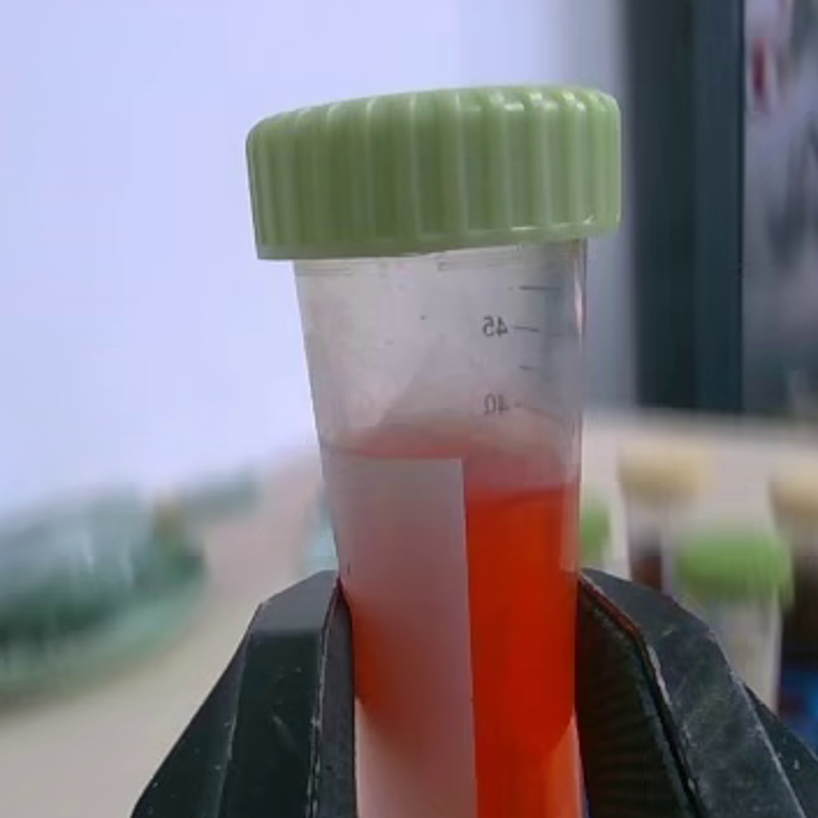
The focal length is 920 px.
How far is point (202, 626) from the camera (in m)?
0.544
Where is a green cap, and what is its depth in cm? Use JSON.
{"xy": [485, 165], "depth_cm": 6.9}
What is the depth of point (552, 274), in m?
0.078
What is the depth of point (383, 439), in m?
0.083
